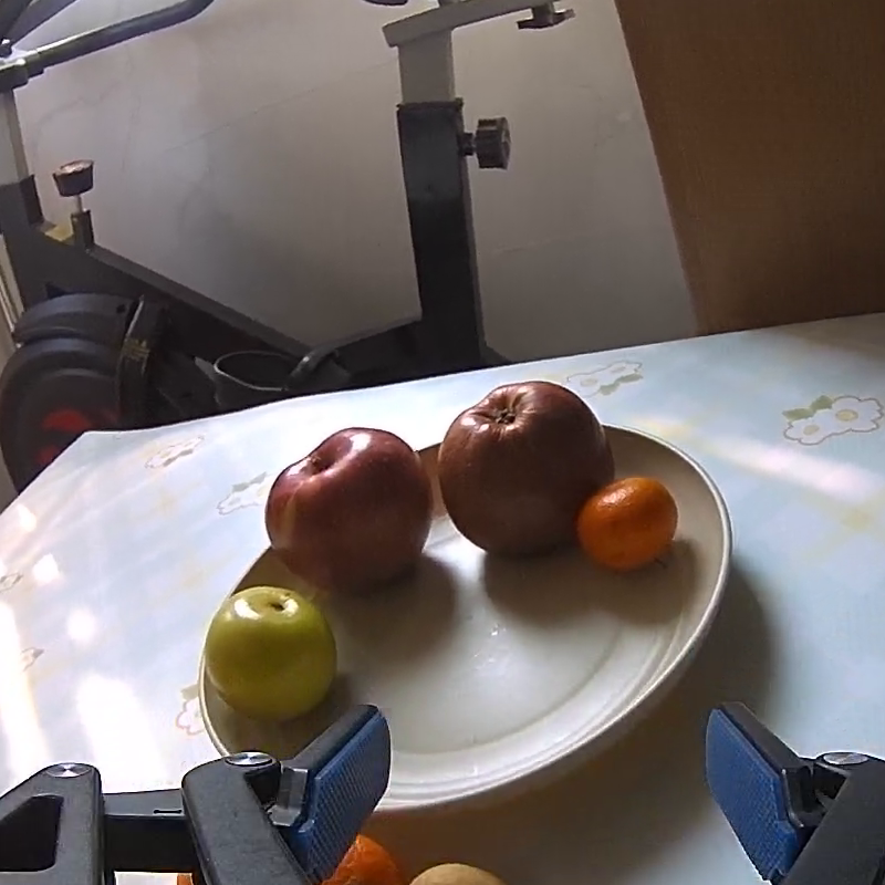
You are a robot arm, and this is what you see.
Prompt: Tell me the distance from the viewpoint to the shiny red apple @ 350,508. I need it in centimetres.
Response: 30.0 cm.

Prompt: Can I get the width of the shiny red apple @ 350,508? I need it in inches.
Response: 2.6 in.

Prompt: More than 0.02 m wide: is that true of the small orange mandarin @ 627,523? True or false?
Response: True.

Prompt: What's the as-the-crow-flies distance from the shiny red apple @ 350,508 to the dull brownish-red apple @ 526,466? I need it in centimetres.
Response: 6.7 cm.

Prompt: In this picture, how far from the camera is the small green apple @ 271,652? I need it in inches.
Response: 10.3 in.

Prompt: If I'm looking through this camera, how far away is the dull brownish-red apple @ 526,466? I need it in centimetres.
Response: 29.3 cm.

